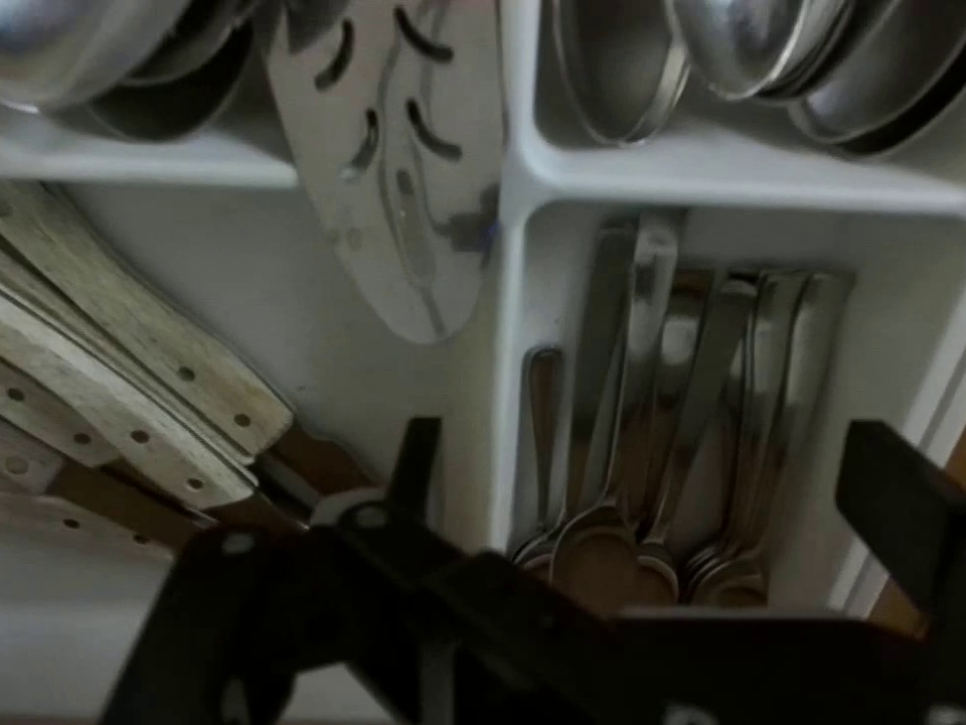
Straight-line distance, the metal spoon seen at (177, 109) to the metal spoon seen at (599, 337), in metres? 0.133
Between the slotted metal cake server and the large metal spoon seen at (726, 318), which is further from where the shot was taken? large metal spoon
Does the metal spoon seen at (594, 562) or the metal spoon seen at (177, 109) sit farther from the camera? metal spoon seen at (594, 562)
